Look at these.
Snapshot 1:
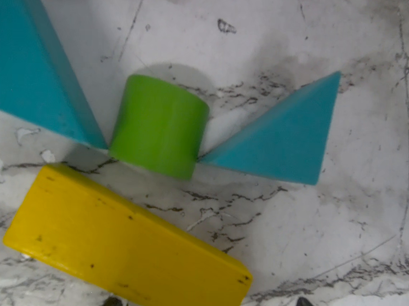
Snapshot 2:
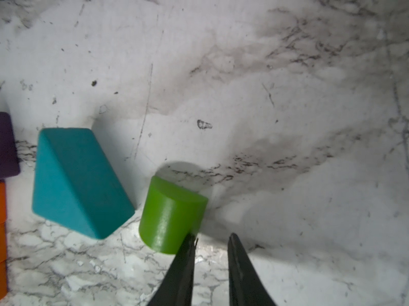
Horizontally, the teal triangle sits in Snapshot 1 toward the left.
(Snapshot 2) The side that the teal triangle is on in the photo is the left.
